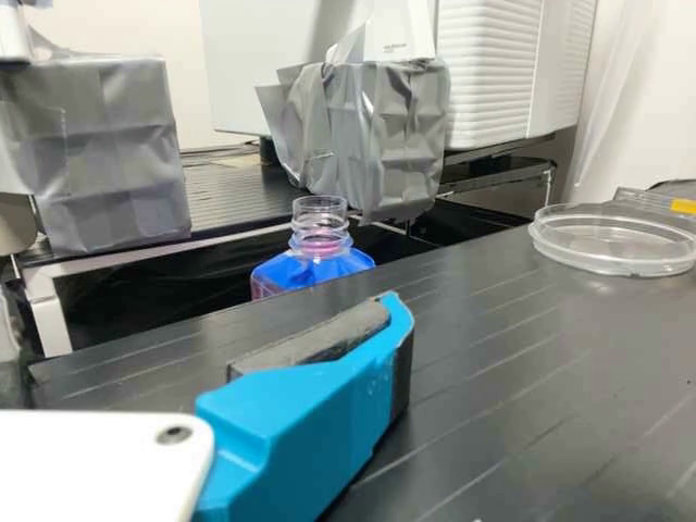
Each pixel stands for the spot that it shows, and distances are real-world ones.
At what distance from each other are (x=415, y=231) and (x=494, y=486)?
2.647 feet

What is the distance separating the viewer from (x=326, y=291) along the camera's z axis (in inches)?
9.92

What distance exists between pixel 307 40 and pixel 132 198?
0.305 metres

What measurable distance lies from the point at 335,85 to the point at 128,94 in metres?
0.172

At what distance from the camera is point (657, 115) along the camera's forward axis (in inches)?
25.12

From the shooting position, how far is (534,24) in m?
0.487

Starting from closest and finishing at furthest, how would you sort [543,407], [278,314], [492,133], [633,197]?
1. [543,407]
2. [278,314]
3. [633,197]
4. [492,133]

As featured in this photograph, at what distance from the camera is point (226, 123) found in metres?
0.670

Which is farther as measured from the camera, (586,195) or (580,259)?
(586,195)

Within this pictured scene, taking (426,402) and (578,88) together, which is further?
(578,88)

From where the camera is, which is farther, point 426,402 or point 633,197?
point 633,197

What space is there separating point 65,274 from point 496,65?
15.56 inches

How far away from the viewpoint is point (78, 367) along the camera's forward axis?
18.9 centimetres

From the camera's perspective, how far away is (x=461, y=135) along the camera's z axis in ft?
1.453

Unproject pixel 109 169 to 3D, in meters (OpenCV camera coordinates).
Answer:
(-0.148, -0.058, 0.298)

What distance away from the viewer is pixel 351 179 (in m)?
0.407

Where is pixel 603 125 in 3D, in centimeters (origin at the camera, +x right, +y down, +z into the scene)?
(36.8, -19.7, 69.3)

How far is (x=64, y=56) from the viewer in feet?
0.935

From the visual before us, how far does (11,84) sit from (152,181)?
0.289 feet

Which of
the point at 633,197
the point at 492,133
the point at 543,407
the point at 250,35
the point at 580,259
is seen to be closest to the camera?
the point at 543,407

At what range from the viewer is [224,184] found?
551 mm

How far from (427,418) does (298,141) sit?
15.22 inches

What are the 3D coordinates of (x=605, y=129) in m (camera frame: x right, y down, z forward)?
(0.371, -0.191, 0.692)
